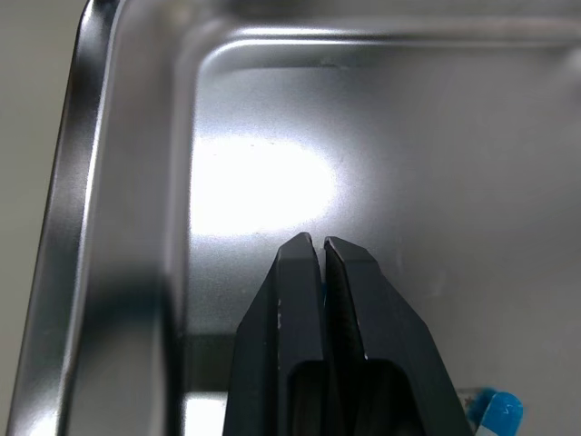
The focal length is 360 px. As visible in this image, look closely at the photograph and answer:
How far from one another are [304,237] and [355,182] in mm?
31

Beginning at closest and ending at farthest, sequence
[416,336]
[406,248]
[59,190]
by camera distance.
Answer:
[416,336] < [59,190] < [406,248]

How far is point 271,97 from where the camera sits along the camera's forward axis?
12.2 centimetres

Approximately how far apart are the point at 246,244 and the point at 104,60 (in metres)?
0.067

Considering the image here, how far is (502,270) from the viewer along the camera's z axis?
10.8 cm

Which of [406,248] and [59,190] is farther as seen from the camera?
[406,248]

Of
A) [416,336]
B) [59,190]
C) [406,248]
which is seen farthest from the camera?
[406,248]

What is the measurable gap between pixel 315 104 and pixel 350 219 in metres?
0.043

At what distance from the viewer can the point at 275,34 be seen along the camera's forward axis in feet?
0.414

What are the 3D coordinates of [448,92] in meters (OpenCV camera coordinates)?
(0.058, -0.046, 0.128)

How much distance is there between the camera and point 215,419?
89 mm

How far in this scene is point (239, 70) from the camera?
12.5 centimetres

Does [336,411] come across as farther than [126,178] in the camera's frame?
No

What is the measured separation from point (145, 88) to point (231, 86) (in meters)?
0.029

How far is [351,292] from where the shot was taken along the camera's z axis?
0.230 feet

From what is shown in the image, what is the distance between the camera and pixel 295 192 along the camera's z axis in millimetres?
112

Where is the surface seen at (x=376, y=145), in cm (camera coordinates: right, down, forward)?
(2.9, -2.5, 11.8)

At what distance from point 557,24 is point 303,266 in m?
0.138

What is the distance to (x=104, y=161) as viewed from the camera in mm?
93

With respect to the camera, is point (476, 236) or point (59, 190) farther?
point (476, 236)

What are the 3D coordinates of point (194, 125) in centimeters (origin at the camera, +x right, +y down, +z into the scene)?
(-3.1, -3.1, 11.7)

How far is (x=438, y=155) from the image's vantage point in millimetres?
119
